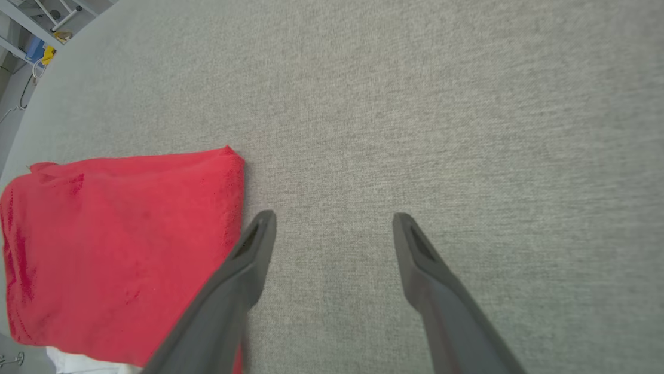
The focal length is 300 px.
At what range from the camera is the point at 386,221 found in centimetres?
14.2

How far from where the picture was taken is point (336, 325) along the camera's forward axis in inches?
5.69

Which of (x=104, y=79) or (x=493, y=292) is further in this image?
(x=104, y=79)

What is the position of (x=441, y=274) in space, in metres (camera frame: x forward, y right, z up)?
(0.079, 0.029, -0.024)

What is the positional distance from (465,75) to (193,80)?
20.1 centimetres

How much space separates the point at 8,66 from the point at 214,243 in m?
4.139

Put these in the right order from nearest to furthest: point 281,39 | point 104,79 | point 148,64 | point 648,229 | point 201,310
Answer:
point 201,310 → point 648,229 → point 281,39 → point 148,64 → point 104,79

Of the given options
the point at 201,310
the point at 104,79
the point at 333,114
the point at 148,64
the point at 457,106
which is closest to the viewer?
the point at 201,310

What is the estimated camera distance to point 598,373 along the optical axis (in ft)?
0.327

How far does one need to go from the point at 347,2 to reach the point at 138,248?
0.202 metres

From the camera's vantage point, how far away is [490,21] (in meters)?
0.143

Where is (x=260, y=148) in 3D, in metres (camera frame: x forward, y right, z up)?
(0.185, -0.045, 0.025)

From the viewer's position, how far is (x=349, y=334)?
0.141m

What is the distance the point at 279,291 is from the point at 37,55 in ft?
6.845

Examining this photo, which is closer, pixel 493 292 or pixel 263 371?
pixel 493 292

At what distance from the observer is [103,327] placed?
0.175m

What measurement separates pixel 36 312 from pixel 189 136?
178 millimetres

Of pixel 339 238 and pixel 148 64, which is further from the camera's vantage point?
pixel 148 64

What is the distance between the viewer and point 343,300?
0.145 metres

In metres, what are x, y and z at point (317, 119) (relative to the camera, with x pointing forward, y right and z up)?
(0.172, -0.008, 0.039)

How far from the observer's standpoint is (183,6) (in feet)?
0.931

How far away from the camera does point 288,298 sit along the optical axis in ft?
0.519

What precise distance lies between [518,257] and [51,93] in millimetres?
603
